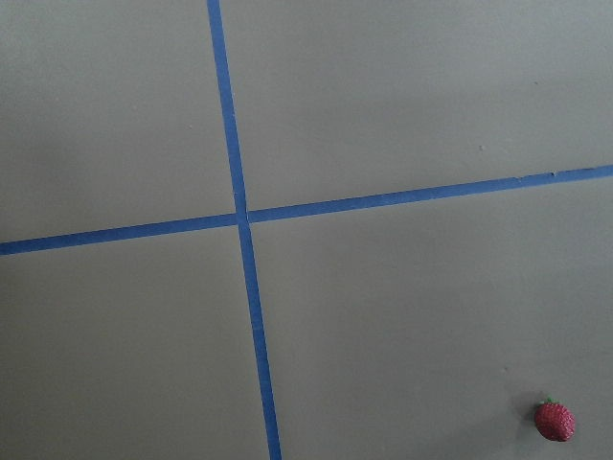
**At what distance from the camera does point 273,144 appear? Tell me briefly.**
Depth: 368 millimetres.

**need distance point 400,248 to point 441,219
Tell me briefly.**
Approximately 42 millimetres.

**Where along the depth axis is point 441,219, counting from the camera? Answer in a sentence.**
The camera is 376 millimetres from point 441,219.

**For this image, determine the depth of point 239,82. Tell me briefly.**
365 millimetres from the camera.

**Need depth of point 488,21 from the camera. Tell me briefly.**
Roughly 371 millimetres from the viewpoint.

